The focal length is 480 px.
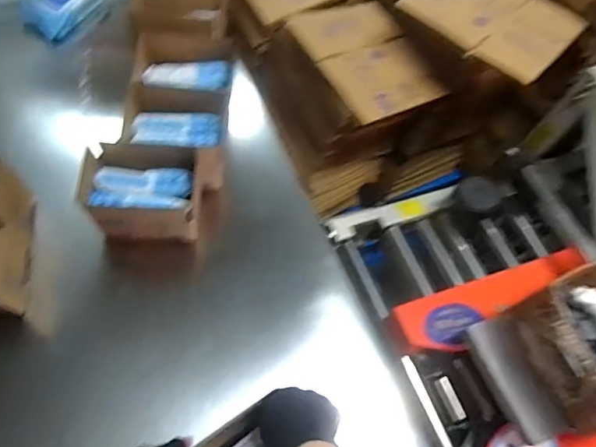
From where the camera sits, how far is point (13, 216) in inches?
27.08

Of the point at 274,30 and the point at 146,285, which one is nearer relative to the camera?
the point at 146,285

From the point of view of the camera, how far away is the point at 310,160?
106.6cm

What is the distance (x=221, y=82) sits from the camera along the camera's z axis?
0.86 m

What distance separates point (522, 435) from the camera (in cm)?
66.4

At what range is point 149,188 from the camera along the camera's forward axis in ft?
2.42

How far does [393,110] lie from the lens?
2.864 feet

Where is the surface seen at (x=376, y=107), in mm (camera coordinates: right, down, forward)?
(132, -200, 859)

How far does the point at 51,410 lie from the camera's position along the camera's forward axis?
0.88 metres

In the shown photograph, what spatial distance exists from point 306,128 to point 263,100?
0.405 ft

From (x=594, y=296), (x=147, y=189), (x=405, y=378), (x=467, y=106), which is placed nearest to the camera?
(x=594, y=296)

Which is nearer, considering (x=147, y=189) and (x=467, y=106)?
(x=147, y=189)

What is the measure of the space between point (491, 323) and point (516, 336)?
36 mm

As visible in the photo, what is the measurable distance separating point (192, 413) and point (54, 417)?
0.940ft

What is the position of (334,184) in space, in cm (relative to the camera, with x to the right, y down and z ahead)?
(7.6, -8.6, 108.3)

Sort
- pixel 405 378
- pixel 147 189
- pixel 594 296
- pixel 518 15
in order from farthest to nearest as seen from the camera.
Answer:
pixel 518 15 > pixel 405 378 > pixel 147 189 > pixel 594 296

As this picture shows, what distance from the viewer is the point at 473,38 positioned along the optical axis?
2.748ft

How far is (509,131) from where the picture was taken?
4.095 ft

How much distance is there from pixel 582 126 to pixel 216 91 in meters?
0.69

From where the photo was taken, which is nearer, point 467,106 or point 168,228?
point 168,228

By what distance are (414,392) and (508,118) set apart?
746 millimetres

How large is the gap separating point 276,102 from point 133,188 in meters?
0.44

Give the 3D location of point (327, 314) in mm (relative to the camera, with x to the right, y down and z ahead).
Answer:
(67, 221, 1160)
